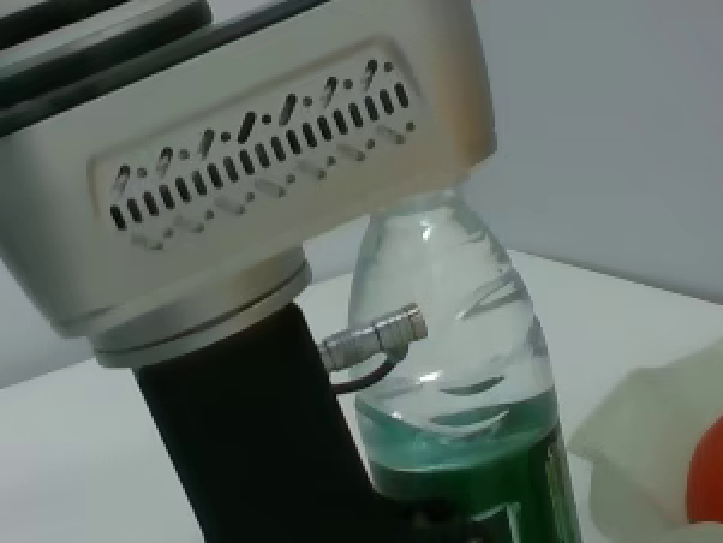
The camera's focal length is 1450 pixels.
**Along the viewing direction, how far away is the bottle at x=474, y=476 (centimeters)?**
approximately 41.6 cm

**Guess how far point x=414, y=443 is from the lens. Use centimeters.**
approximately 41.8 cm

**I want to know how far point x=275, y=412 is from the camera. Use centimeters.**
approximately 33.0 cm

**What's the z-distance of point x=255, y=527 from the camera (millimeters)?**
approximately 337 mm

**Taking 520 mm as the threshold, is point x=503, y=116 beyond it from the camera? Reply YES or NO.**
YES

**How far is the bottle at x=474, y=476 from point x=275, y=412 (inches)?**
approximately 4.1 in

